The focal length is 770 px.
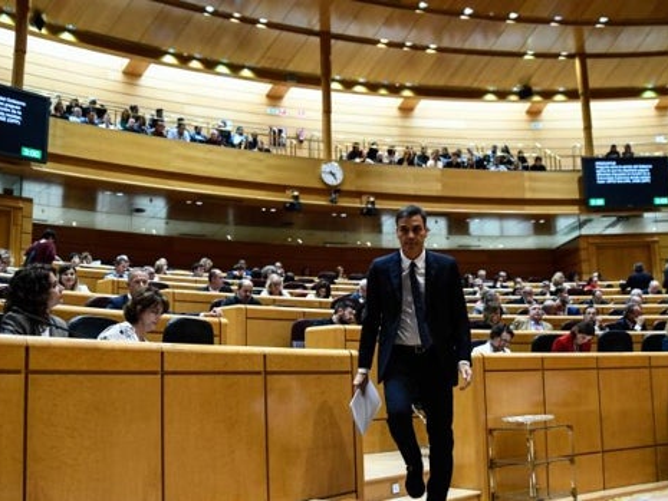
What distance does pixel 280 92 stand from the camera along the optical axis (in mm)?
18635

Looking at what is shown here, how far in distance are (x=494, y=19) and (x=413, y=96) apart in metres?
3.32

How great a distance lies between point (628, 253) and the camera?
722 inches

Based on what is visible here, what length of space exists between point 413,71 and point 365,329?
15697 mm

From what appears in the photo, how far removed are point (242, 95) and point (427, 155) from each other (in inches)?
183

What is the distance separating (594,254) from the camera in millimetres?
18230

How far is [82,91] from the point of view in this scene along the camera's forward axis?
16.1 meters

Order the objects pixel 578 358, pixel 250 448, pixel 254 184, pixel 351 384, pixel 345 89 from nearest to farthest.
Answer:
pixel 250 448 < pixel 351 384 < pixel 578 358 < pixel 254 184 < pixel 345 89

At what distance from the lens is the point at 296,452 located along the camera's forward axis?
3213mm

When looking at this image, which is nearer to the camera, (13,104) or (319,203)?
(13,104)

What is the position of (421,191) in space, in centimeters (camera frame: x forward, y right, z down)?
(1665, 189, -127)

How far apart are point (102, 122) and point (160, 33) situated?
2827mm

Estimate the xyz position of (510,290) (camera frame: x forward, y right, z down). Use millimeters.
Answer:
(13353, 3045, 694)

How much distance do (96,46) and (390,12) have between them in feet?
19.5

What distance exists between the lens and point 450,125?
2019 cm

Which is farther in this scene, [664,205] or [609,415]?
[664,205]

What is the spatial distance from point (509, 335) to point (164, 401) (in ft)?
11.3

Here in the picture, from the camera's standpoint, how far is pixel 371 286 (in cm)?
318

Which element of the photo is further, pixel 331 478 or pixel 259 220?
pixel 259 220

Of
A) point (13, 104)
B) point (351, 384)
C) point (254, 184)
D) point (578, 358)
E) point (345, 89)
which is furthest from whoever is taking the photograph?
point (345, 89)

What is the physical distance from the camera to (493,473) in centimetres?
451

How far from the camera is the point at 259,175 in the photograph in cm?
1506

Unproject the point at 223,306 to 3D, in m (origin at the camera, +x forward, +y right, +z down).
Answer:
(6.95, -1.01, 0.51)
